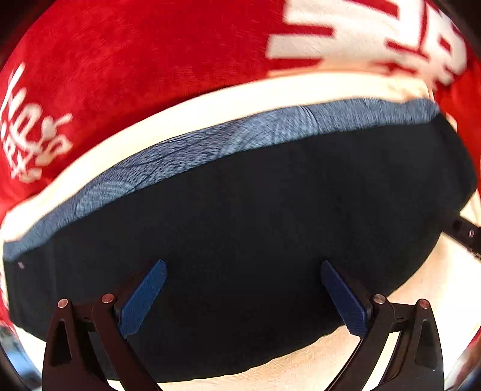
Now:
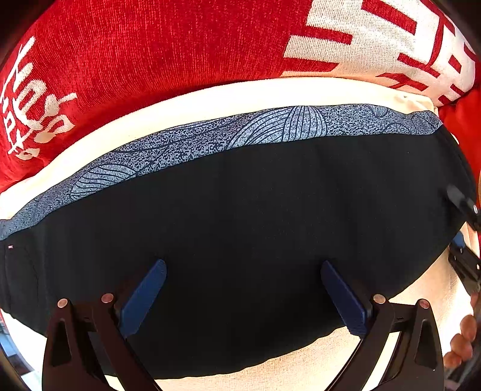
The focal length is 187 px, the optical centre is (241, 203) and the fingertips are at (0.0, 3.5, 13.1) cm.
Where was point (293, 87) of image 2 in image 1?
[282, 87]
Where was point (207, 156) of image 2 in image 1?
[200, 166]
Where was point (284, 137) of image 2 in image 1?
[275, 140]
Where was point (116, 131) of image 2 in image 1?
[114, 147]
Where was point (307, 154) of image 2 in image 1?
[300, 154]
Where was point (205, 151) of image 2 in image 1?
[198, 161]
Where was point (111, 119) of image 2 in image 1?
[107, 136]
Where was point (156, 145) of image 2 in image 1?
[151, 159]
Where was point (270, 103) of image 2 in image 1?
[259, 106]
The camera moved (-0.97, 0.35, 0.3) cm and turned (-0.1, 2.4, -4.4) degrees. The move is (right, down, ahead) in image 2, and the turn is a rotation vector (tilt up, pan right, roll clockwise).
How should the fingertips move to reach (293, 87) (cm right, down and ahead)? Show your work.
Match in image 1: (282, 87)
Lens distortion: too large to triangulate
Depth by eye ≈ 15.2 cm
Right of the camera ≈ 5.1 cm
Down from the camera ≈ -11.4 cm
Offset = (right, down, depth) - fingertips = (5.1, -11.4, 15.2) - (0.0, 3.5, 13.1) = (5.1, -14.9, 2.1) cm
If I closed now, would that point be between the fingertips? no
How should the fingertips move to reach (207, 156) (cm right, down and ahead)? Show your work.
Match in image 1: (200, 166)
Lens distortion: small
Corrected for the turn = (200, 166) rotated by (0.1, -2.4, 4.4) degrees = (195, 162)
Parallax in x = 195 - 207 = -12 px
Pixels from centre = 195 - 241 = -46 px
Depth = (focal length * move right - pixels from centre * move ahead) / parallax = (187 * (-0.97) - (-46) * 0.3) / (-12) = (-181.39 - (-13.8)) / (-12) = -167.59 / (-12) = 14.0 cm
Right of the camera ≈ -2.6 cm
Down from the camera ≈ -3.7 cm
Offset = (right, down, depth) - fingertips = (-2.6, -3.7, 14.0) - (0.0, 3.5, 13.1) = (-2.6, -7.2, 0.9) cm
If I closed now, would that point be between the fingertips? no
